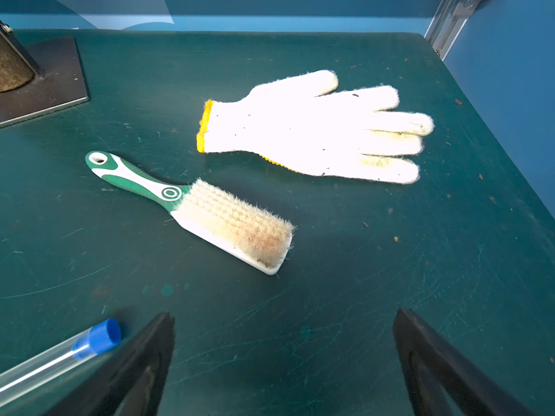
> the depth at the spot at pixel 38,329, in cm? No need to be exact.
Approximately 15 centimeters.
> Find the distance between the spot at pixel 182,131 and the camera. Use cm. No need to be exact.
It's roughly 24 centimeters from the lens.
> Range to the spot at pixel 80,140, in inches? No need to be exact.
The camera is 9 inches from the spot at pixel 80,140.
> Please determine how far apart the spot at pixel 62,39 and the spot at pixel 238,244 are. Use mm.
Around 396 millimeters.
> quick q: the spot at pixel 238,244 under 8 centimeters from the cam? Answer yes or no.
no
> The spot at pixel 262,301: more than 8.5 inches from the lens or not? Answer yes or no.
no
